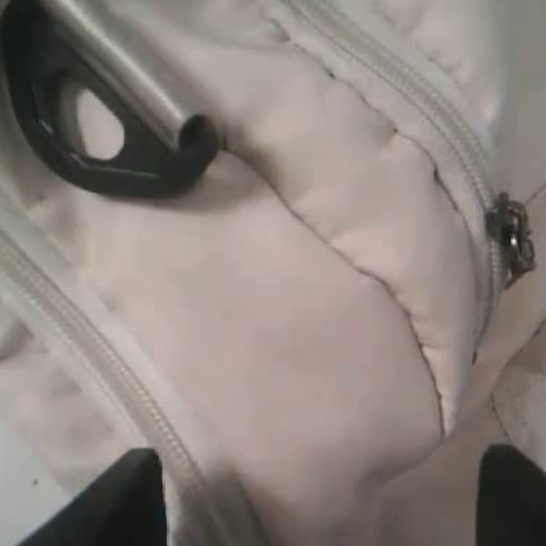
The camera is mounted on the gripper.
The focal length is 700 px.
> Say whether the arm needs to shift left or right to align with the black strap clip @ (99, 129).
Left
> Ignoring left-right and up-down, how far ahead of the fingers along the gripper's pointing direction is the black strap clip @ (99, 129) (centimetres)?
Around 4.0 cm
